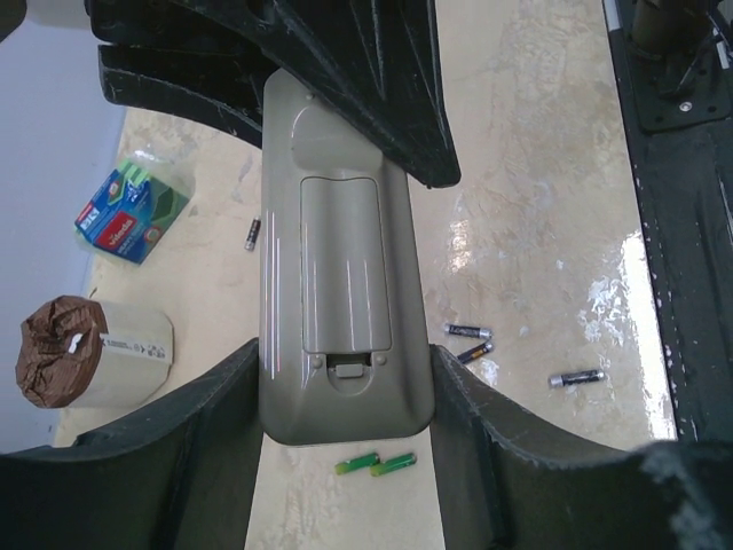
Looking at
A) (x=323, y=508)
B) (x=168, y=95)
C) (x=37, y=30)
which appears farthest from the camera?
(x=37, y=30)

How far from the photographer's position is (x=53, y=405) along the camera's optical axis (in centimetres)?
44.4

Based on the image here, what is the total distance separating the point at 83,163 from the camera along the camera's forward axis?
0.69m

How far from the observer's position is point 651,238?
387 mm

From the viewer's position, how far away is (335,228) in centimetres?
13.3

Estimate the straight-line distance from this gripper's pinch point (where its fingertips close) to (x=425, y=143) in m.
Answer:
0.07

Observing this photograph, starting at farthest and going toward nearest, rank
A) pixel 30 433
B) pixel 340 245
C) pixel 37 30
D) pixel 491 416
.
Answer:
pixel 37 30
pixel 30 433
pixel 340 245
pixel 491 416

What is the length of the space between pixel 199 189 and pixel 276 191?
0.52 metres

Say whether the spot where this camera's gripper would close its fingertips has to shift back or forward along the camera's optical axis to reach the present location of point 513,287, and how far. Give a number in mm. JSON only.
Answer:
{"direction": "forward", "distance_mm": 273}

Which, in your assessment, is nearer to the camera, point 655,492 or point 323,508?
point 655,492

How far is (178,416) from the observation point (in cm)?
8.4

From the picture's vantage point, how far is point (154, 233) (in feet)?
1.96

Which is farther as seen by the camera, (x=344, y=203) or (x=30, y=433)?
(x=30, y=433)

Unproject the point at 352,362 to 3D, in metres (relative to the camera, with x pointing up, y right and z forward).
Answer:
(-0.023, -0.006, 0.121)

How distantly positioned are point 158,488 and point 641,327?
401 millimetres

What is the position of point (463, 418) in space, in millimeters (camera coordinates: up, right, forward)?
(-29, 19, 93)

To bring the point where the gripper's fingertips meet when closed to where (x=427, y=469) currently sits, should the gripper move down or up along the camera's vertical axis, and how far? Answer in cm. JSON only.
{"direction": "down", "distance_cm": 14.6}

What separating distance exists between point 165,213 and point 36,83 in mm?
283

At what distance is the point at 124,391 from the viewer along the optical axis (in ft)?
1.61

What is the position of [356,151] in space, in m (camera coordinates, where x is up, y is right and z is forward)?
(0.041, -0.006, 0.144)

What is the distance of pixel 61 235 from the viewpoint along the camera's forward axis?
0.64 m

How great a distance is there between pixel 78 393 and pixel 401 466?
0.33m

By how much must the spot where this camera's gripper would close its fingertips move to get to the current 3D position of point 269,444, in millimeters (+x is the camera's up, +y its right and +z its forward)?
(-149, -101, 318)

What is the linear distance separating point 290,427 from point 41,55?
31.12 inches

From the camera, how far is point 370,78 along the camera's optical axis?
5.56 inches

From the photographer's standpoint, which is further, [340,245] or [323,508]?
[323,508]

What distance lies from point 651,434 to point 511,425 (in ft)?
1.13
